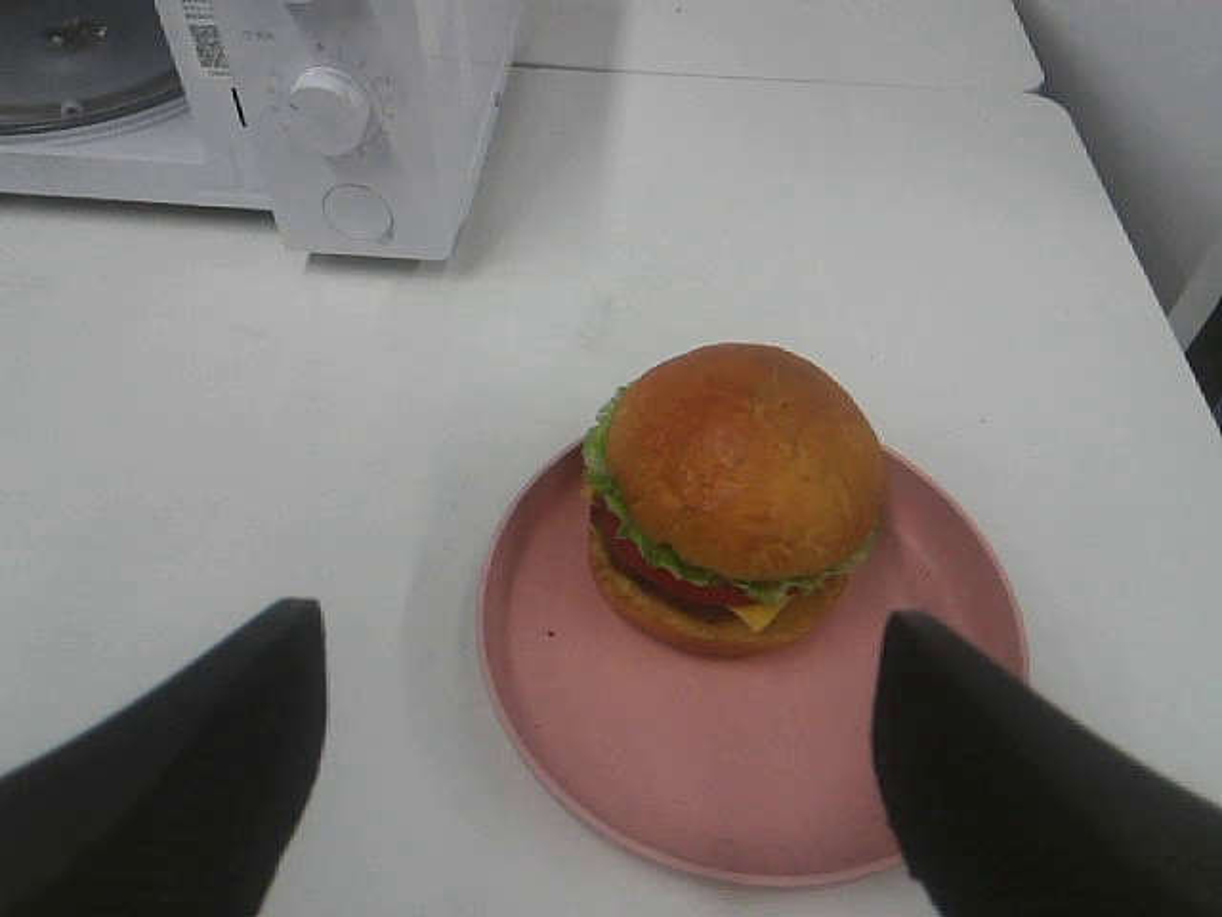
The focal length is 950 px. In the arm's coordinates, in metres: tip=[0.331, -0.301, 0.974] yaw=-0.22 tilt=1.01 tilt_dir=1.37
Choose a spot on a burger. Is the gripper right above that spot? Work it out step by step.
Burger: at (736, 469)
Spot straight below the gripper: below the image
Gap right in the image ≈ 0.044 m
Gap up in the image ≈ 0.138 m
Image right, in the arm's axes = (cos(yaw), sin(yaw)) = (cos(-0.22), sin(-0.22)) = (0.976, -0.218)
Image up, in the arm's axes = (-sin(yaw), cos(yaw)) = (0.218, 0.976)
Move = gap right × image right + gap up × image up = 0.044 × (0.976, -0.218) + 0.138 × (0.218, 0.976) = (0.073, 0.125) m
New position = tip + move = (0.331, -0.301) + (0.073, 0.125) = (0.404, -0.176) m
Distance to move = √(0.073² + 0.125²) = 0.145 m
Lined up (within 0.02 m)? 0.145 ≥ 0.02, so no
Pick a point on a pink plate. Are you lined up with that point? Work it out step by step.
Pink plate: at (728, 768)
Spot straight below the gripper: below the image
Gap right in the image ≈ 0.042 m
Gap up in the image ≈ 0.060 m
Image right, in the arm's axes = (cos(yaw), sin(yaw)) = (cos(-0.22), sin(-0.22)) = (0.976, -0.218)
Image up, in the arm's axes = (-sin(yaw), cos(yaw)) = (0.218, 0.976)
Move = gap right × image right + gap up × image up = 0.042 × (0.976, -0.218) + 0.060 × (0.218, 0.976) = (0.054, 0.049) m
New position = tip + move = (0.331, -0.301) + (0.054, 0.049) = (0.385, -0.252) m
Distance to move = √(0.054² + 0.049²) = 0.073 m
Lined up (within 0.02 m)? 0.073 ≥ 0.02, so no
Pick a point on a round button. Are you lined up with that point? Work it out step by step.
Round button: at (358, 214)
Spot straight below the gripper: below the image
Gap right in the image ≈ -0.131 m
Gap up in the image ≈ 0.341 m
Image right, in the arm's axes = (cos(yaw), sin(yaw)) = (cos(-0.22), sin(-0.22)) = (0.976, -0.218)
Image up, in the arm's axes = (-sin(yaw), cos(yaw)) = (0.218, 0.976)
Move = gap right × image right + gap up × image up = -0.131 × (0.976, -0.218) + 0.341 × (0.218, 0.976) = (-0.054, 0.361) m
New position = tip + move = (0.331, -0.301) + (-0.054, 0.361) = (0.277, 0.060) m
Distance to move = √((-0.054)² + 0.361²) = 0.365 m
Lined up (within 0.02 m)? 0.365 ≥ 0.02, so no
